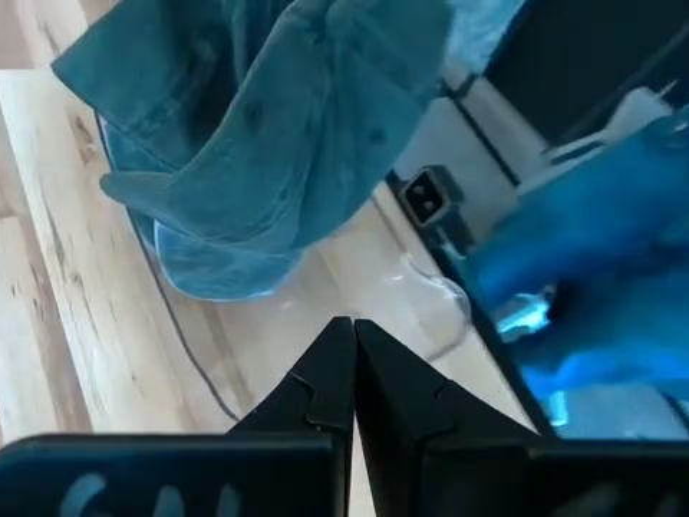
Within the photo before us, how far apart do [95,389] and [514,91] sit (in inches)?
104.28

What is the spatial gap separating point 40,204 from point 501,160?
230.4cm

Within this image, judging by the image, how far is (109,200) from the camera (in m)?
0.355

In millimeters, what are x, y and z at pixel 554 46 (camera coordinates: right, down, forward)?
(1014, -1024, 2298)

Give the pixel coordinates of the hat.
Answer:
[273,144]

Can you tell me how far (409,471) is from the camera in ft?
0.216

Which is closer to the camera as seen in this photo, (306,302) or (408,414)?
(408,414)

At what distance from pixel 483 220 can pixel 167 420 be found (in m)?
1.904

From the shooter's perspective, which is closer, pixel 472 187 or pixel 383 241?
pixel 383 241

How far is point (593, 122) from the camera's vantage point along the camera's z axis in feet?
7.235

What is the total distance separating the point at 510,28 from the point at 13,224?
8.732 feet

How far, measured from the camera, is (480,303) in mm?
451

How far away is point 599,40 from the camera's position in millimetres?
2127

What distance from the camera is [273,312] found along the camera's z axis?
0.365 m

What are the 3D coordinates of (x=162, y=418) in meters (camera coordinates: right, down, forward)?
(-0.119, 0.104, 0.295)

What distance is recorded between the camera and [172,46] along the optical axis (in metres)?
0.238

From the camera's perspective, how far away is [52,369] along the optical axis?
28.2 cm

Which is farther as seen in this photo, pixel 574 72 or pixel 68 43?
pixel 574 72
